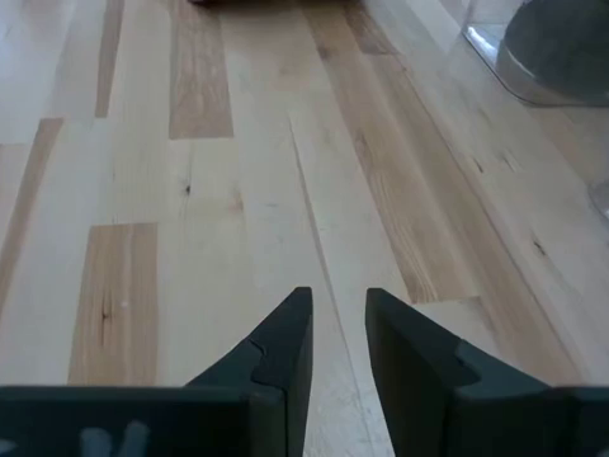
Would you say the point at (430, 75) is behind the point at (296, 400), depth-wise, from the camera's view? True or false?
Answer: True.
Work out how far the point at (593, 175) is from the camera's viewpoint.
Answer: 32.5cm.
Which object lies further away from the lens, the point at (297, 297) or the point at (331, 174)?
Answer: The point at (331, 174).
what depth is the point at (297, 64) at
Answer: 36.8cm.
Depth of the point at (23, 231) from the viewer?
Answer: 22.8cm.
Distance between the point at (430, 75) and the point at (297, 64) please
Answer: 12.5cm.
